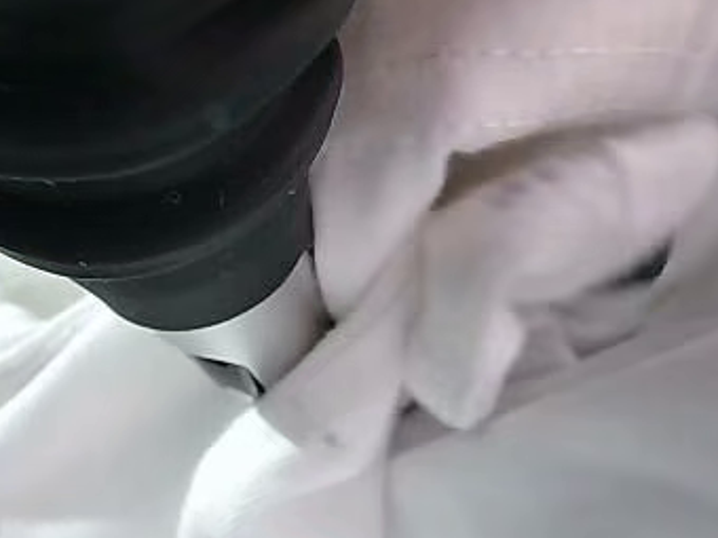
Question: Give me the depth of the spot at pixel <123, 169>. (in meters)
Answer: It's about 0.060 m away.

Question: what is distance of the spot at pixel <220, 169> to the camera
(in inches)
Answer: Its depth is about 2.5 in.

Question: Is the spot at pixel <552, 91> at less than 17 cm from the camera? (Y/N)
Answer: Y.

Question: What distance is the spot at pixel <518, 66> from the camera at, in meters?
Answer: I'd say 0.073 m.

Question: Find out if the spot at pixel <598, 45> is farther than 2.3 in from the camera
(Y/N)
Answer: Y.

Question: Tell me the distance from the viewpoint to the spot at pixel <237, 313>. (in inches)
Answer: That's 2.9 in.

